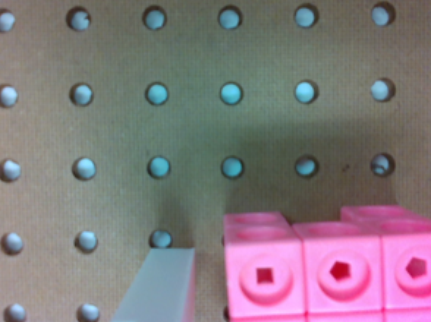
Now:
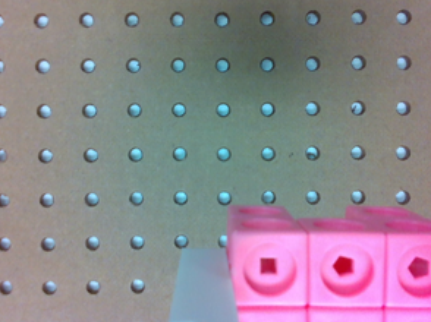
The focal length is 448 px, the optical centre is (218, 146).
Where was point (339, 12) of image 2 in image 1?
out of view
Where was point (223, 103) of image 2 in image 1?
[231, 81]
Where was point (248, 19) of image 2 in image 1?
out of view
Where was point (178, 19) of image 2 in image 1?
out of view
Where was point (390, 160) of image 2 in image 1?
out of view
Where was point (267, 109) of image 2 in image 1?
[305, 91]
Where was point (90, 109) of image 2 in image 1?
[7, 92]
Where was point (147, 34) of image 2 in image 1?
out of view
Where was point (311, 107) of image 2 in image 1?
[379, 88]
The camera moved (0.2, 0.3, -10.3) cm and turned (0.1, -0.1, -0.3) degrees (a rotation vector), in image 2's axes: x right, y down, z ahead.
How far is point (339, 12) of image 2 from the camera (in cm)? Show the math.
Match in image 1: out of view, so can't triangulate
Depth by eye ~ 25.2 cm
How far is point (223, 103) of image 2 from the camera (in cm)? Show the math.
Match in image 1: (231, 81)
Lens distortion: small
With the camera's turn undone = (231, 81) rotated by (-0.1, 0.1, 0.3) degrees = (232, 82)
Parallax in y = 82 - 103 = -21 px
Pixels from centre = 82 - 146 = -64 px
Depth = (focal length * move down - pixels from centre * move ahead) / parallax = (448 * 0.3 - (-64) * (-10.3)) / (-21) = (134.4 - 659.2) / (-21) = -524.8 / (-21) = 25.0 cm
